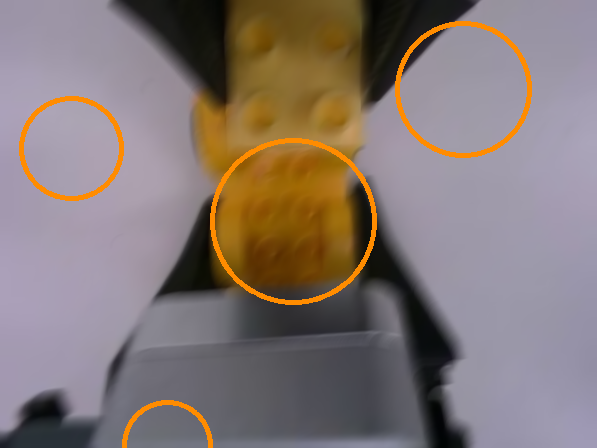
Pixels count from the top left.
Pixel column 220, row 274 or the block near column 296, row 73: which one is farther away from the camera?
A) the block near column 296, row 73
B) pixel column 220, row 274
B
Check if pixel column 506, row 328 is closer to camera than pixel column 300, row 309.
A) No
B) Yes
A
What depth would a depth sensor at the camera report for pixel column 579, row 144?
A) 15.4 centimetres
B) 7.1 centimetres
A
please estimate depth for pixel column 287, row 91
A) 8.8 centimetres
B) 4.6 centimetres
A
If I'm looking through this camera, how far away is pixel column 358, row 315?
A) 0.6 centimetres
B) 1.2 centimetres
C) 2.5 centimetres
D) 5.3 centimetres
D
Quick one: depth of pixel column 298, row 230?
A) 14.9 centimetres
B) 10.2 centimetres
A
